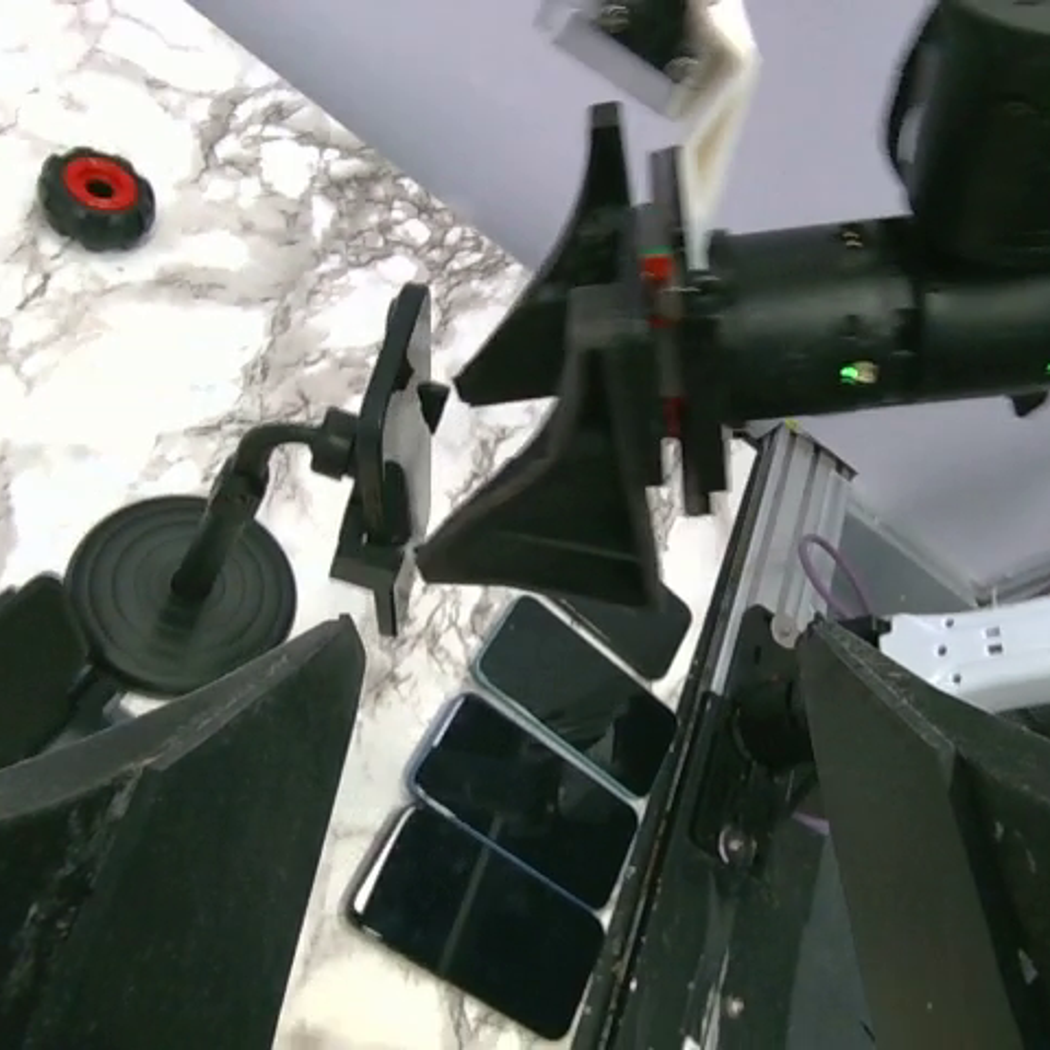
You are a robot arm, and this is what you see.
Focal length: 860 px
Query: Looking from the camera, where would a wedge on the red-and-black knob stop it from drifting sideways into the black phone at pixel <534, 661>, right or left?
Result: Right
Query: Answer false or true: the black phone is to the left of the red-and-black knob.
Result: False
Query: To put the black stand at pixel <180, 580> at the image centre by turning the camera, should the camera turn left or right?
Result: Left
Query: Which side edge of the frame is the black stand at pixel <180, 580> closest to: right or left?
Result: Left
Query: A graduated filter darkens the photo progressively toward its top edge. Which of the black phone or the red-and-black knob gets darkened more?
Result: The red-and-black knob
